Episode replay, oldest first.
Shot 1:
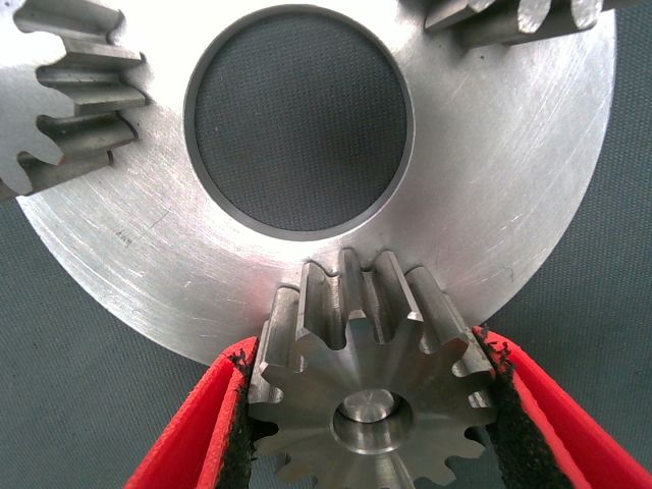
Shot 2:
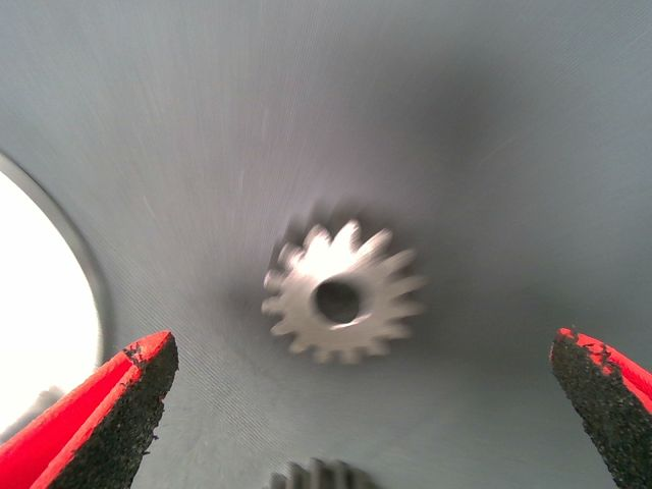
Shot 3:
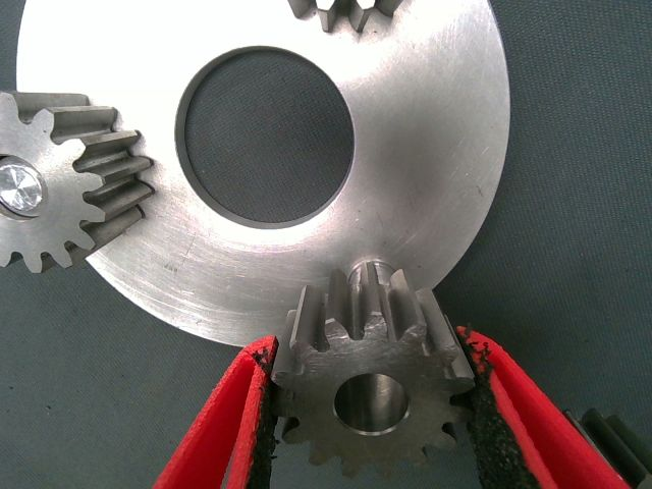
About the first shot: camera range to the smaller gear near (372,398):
8.2 cm
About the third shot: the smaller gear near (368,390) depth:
8.5 cm
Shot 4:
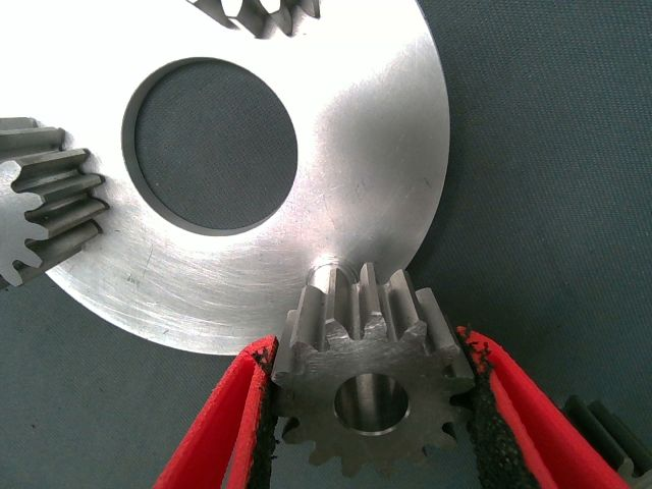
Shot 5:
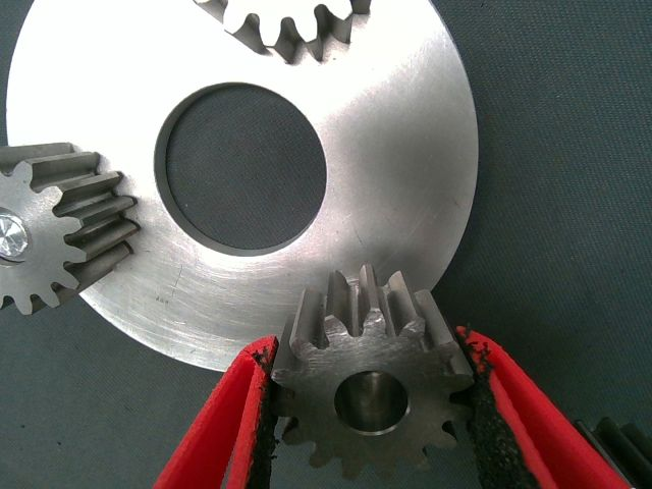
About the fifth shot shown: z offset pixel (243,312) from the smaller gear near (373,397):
4.3 cm
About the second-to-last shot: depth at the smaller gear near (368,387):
8.4 cm
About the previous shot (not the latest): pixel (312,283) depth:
11.7 cm
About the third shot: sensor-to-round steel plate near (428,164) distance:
11.2 cm
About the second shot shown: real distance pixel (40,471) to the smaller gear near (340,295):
8.0 cm
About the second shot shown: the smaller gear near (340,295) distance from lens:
12.2 cm
